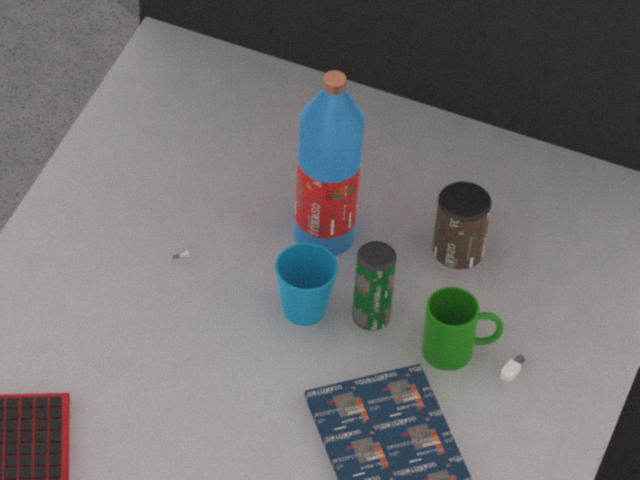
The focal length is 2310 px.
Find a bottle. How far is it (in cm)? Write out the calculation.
Pixel: (329, 167)
Endpoints: (297, 160), (360, 164)
Apparent span = √((360 − 297)² + (164 − 160)²) = 63 px
Real span ≈ 8.6 cm
Distance from the camera = focal length × real span / apparent span = 2310 × 8.6 / 63 = 315.3 cm
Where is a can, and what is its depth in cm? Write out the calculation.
Pixel: (461, 225)
Endpoints: (455, 268), (467, 182)
Apparent span = √((467 − 455)² + (268 − 182)²) = 87 px
Real span ≈ 12.5 cm
Distance from the camera = focal length × real span / apparent span = 2310 × 12.5 / 87 = 331.9 cm
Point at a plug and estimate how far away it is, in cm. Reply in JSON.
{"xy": [512, 368], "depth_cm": 311.7}
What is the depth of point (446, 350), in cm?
309.5
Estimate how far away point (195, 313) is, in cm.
317.4
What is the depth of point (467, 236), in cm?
319.0
